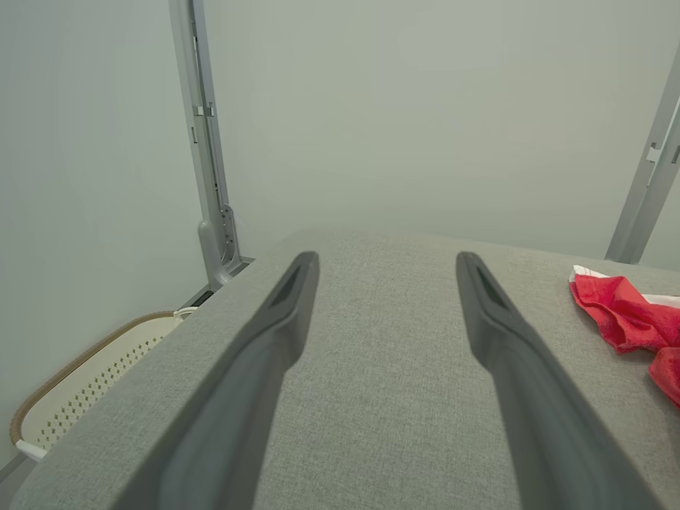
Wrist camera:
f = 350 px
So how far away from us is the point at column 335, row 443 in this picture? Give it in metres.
0.241 metres

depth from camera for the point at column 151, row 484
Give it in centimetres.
5.4 centimetres

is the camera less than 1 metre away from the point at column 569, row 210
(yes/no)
yes

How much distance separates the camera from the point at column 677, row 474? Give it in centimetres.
20.0 centimetres

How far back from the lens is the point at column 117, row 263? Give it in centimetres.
64.5 centimetres

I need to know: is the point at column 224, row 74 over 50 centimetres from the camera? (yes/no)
yes

